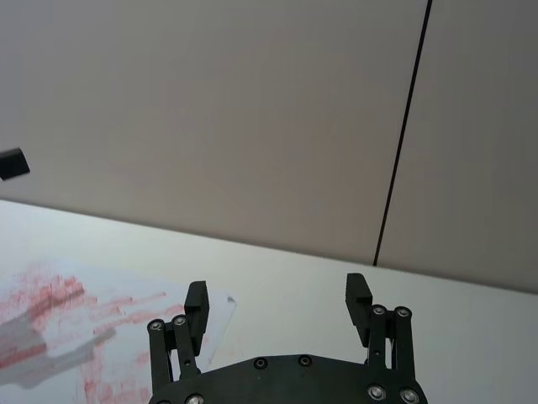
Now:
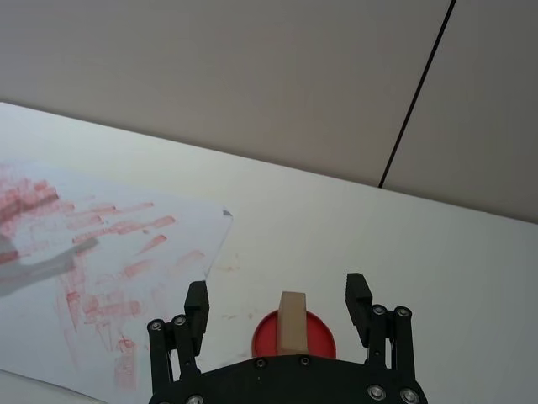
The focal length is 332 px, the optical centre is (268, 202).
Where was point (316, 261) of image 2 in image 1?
[313, 342]
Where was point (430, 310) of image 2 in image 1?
[427, 389]
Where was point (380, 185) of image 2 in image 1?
[374, 263]
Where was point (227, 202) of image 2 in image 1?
[232, 289]
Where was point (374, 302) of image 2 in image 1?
hidden
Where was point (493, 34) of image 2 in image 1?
[444, 133]
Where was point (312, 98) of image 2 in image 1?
[302, 191]
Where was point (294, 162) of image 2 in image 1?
[293, 247]
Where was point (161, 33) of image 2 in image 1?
[174, 148]
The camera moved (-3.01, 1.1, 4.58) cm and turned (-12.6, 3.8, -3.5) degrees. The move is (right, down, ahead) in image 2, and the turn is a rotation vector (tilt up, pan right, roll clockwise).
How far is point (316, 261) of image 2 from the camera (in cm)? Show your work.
In image 1: (313, 342)
Lens distortion: small
Corrected for the turn = (313, 342) rotated by (12.6, -3.8, 3.5) degrees = (283, 263)
Parallax in x = 283 - 316 = -33 px
Pixels from centre = 283 - 268 = 15 px
Depth = (focal length · move right - pixels from centre · move ahead) / parallax = (332 · (-3.01) - 15 · 4.58) / (-33) = (-999.32 - 68.7) / (-33) = -1068.02 / (-33) = 32.4 cm
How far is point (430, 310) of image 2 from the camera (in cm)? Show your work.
In image 1: (427, 389)
Lens distortion: small
Corrected for the turn = (427, 389) rotated by (12.6, -3.8, 3.5) degrees = (380, 306)
Parallax in x = 380 - 430 = -50 px
Pixels from centre = 380 - 268 = 112 px
Depth = (focal length · move right - pixels from centre · move ahead) / parallax = (332 · (-3.01) - 112 · 4.58) / (-50) = (-999.32 - 512.96) / (-50) = -1512.28 / (-50) = 30.2 cm
